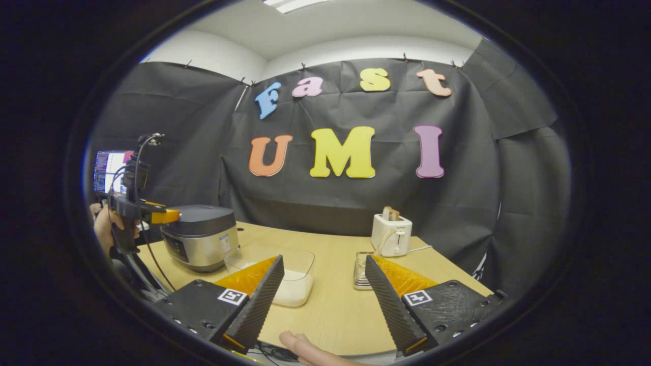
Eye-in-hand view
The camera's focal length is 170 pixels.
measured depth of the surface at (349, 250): 681 mm
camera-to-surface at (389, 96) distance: 730 mm
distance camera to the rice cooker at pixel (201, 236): 357 mm
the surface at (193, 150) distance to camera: 841 mm
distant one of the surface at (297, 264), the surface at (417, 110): the surface at (417, 110)
